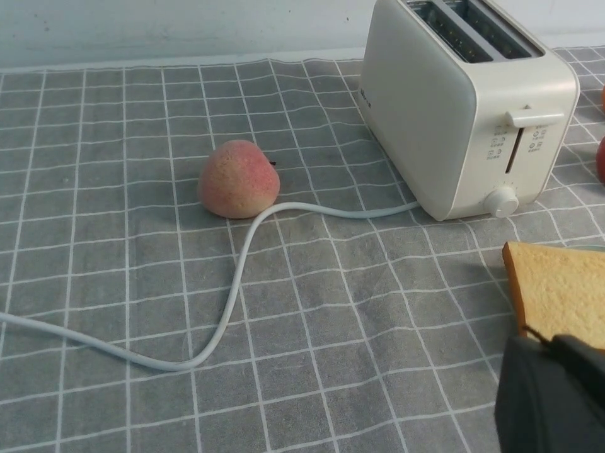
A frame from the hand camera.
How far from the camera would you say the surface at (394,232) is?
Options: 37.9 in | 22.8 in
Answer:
22.8 in
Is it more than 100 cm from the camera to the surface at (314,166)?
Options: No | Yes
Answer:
No
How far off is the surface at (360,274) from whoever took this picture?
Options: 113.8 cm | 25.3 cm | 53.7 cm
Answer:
53.7 cm
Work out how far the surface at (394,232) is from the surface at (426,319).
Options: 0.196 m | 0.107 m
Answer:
0.107 m
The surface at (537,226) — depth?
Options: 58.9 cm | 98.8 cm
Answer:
58.9 cm
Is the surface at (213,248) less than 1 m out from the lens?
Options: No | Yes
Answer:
Yes
